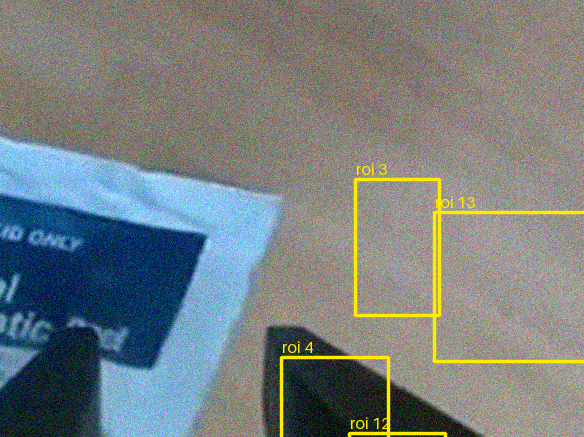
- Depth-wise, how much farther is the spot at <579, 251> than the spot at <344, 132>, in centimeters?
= 2.1
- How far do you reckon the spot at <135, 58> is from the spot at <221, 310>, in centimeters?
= 3.7
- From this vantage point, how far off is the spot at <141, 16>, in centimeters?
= 10.6
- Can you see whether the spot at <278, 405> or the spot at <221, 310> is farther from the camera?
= spot at <221, 310>
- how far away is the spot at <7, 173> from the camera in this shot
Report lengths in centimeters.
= 10.9
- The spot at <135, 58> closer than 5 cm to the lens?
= No.
